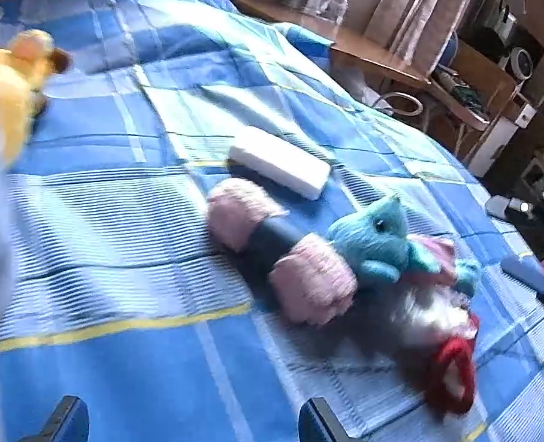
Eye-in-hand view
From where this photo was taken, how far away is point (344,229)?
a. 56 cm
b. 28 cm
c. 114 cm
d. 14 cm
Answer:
b.
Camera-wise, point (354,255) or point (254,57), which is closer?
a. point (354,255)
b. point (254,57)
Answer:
a.
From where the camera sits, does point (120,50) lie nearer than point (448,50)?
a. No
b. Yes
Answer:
b.
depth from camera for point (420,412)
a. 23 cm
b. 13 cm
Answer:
a.
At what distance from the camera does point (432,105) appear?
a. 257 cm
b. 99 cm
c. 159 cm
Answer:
c.
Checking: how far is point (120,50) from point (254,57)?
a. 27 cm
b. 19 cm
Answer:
b.
